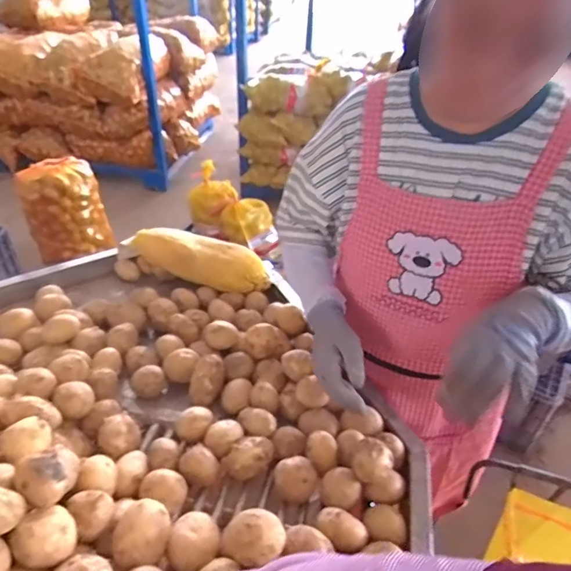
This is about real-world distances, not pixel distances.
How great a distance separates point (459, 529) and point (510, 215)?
1.236m

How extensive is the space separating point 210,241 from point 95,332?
0.317 metres

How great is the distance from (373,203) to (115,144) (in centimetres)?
239.2

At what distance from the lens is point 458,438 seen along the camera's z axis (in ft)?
2.624

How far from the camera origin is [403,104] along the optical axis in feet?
2.036

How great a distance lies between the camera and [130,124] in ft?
8.317

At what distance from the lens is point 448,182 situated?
1.996 ft

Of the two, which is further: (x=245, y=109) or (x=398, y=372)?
(x=245, y=109)

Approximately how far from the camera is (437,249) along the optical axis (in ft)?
2.054

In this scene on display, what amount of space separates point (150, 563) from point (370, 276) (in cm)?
47.1

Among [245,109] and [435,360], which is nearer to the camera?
[435,360]

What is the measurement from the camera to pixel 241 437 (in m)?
0.682

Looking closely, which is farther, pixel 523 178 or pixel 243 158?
pixel 243 158

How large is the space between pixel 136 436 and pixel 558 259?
2.101 feet

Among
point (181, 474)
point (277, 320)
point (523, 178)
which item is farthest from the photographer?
point (277, 320)

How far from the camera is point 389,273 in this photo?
67.5 cm

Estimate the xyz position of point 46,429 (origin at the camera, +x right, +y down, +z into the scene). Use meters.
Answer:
(-0.306, 0.184, 0.585)

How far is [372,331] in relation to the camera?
0.737m

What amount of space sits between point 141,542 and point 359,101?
0.633 metres

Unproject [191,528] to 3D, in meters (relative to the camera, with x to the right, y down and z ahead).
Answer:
(-0.115, 0.296, 0.555)

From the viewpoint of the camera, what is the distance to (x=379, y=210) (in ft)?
2.156

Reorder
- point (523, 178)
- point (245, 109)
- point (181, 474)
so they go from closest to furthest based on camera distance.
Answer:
1. point (523, 178)
2. point (181, 474)
3. point (245, 109)

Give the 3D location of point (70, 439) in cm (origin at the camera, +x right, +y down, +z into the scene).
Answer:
(-30.4, 21.8, 64.6)
